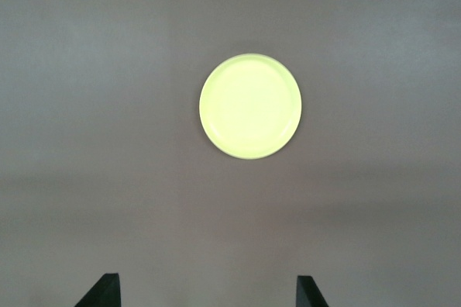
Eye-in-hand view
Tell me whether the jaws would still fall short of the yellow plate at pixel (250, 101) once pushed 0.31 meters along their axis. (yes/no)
Yes
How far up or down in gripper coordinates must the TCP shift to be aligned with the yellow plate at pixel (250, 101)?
Up by 0.147 meters
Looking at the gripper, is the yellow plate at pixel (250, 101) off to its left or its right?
Right
